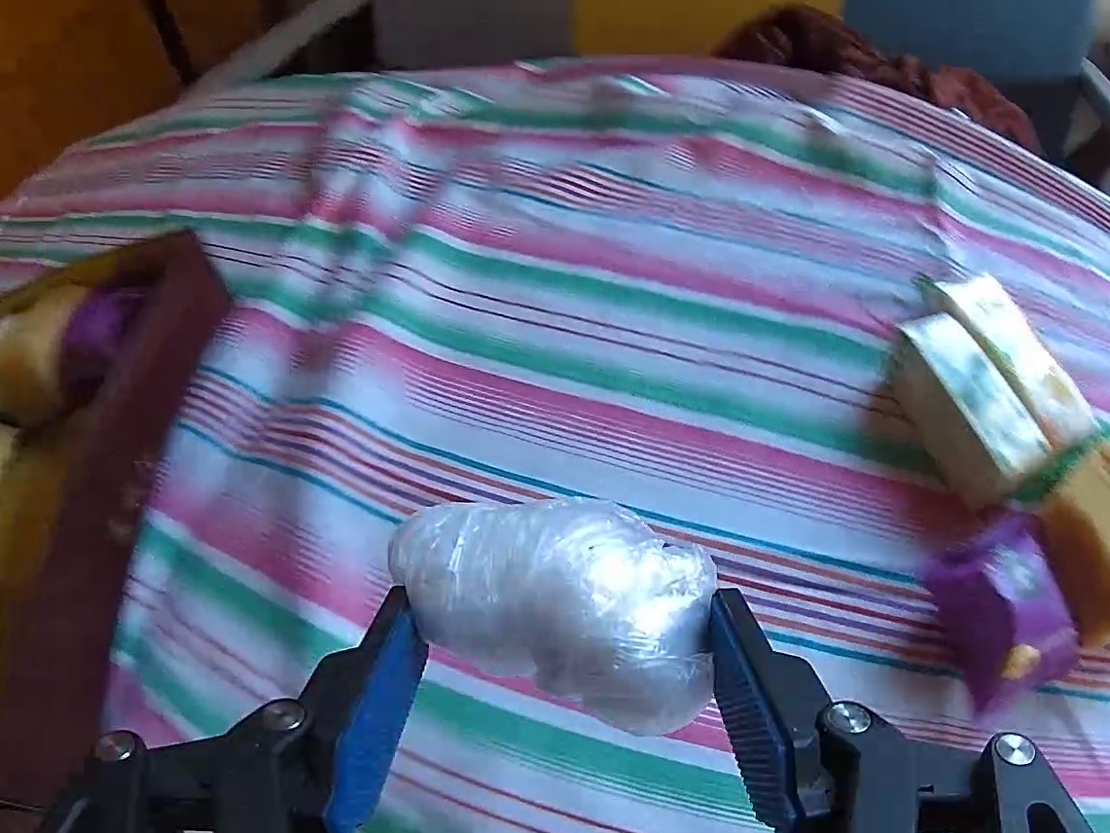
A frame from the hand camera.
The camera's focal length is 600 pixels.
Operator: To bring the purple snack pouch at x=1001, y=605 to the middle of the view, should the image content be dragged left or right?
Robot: left
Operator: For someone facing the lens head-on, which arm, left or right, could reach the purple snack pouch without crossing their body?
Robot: left
